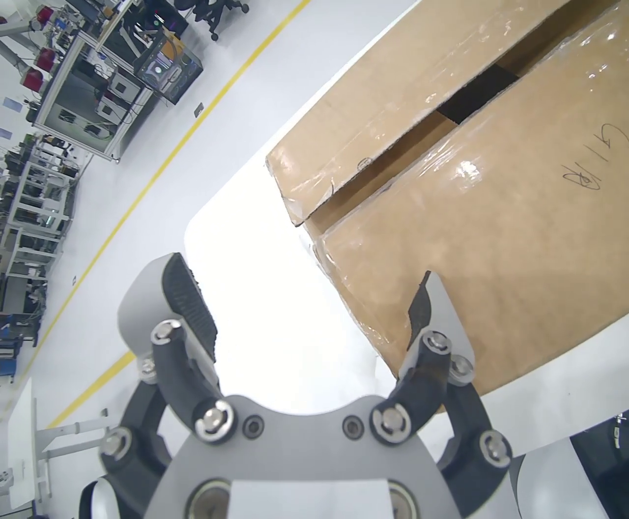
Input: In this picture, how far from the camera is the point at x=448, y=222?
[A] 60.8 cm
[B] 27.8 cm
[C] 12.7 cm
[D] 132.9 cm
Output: C
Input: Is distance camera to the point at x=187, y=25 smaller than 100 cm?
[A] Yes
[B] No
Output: B
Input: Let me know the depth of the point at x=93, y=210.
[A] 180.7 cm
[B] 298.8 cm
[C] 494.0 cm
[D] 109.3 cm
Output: B
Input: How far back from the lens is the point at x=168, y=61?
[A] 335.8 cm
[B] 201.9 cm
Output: B
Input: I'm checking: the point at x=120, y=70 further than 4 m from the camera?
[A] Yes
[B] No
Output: B
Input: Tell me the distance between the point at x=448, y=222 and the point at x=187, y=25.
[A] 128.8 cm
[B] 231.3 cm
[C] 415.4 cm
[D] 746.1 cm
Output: C
